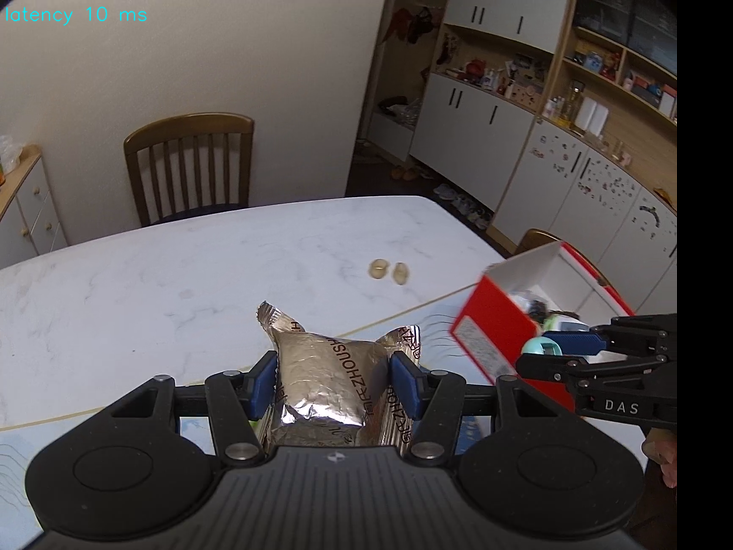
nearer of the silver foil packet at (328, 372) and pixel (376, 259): the silver foil packet at (328, 372)
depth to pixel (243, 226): 507 millimeters
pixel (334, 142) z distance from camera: 1303 millimeters
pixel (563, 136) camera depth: 1421 millimeters
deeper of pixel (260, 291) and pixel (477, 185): pixel (477, 185)
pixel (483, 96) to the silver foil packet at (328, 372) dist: 2417 millimeters
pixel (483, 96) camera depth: 1809 millimeters
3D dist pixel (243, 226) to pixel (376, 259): 224 millimeters
